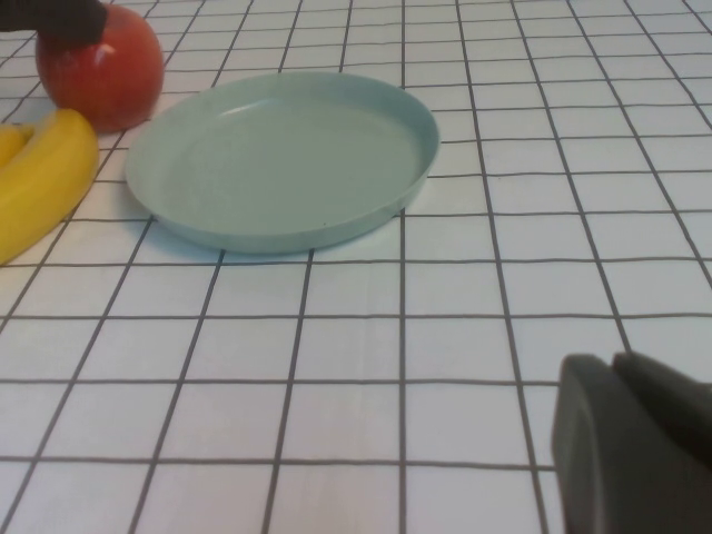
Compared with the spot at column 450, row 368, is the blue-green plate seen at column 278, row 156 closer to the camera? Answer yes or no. No
